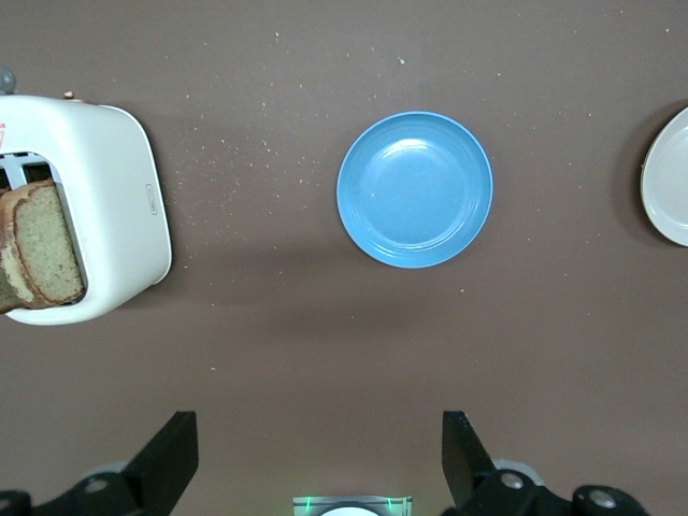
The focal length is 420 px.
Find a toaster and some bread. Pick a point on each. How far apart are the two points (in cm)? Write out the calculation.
Toaster: at (91, 147), depth ≈ 40.1 cm
Bread: at (39, 266), depth ≈ 35.4 cm
Offset across the image ≈ 11.6 cm
Depth offset = 40.1 - 35.4 = 4.7 cm
Distance = √(offset across the image² + depth offset²) = √(11.6² + 4.7²) = 12.5 cm
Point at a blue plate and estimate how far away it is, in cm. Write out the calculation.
Location: (414, 185)
Edge pixels: (414, 112), (414, 267)
Span in the image = 267 - 112 = 155 px
True span ≈ 19.6 cm
Distance = focal length × true span / span in the image = 420 × 19.6 / 155 = 53.1 cm
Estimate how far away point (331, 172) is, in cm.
54.4
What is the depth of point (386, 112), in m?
0.525
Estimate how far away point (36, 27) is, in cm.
49.6
